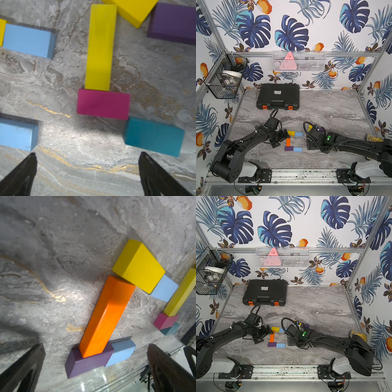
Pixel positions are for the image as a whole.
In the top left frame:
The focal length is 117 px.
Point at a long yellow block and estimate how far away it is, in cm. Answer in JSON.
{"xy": [100, 47], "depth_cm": 13.3}
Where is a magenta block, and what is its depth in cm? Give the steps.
Pixel: (103, 103)
Edges: (77, 100), (129, 107)
Size in pixels = √((129 − 77)² + (107 − 100)²) = 52 px
Real size ≈ 6.0 cm
Depth = focal length × real size ÷ size in pixels = 117 × 6.0 ÷ 52 = 13.5 cm
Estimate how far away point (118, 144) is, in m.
0.153
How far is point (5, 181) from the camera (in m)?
0.066
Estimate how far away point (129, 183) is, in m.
0.154
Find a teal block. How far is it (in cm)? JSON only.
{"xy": [153, 136], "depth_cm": 13.1}
